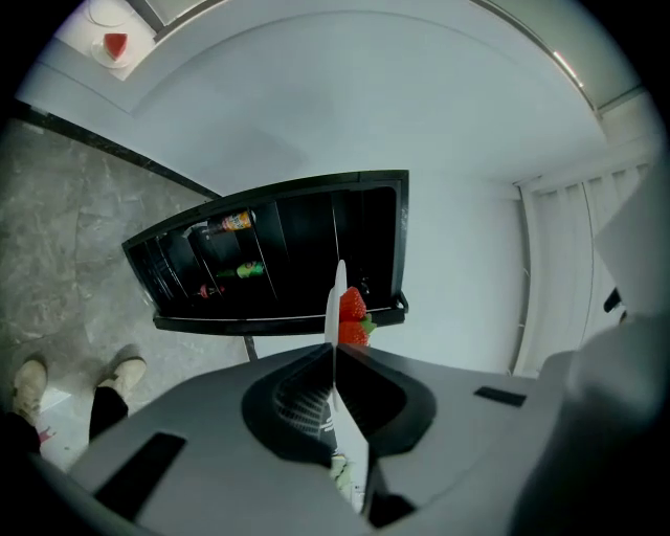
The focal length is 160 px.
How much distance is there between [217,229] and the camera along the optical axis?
0.478 metres

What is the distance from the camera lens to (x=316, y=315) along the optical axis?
439 mm

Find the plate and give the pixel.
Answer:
[336,297]

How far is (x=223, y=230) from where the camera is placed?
0.482m

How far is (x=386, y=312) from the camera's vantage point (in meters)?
0.419

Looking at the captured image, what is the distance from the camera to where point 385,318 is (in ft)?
1.363

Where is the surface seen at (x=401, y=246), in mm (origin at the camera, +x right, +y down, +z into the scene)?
(164, -52, 372)

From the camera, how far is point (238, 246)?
1.826ft

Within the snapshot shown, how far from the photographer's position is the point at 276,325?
434mm

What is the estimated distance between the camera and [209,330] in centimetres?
44.0

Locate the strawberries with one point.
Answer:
[354, 307]
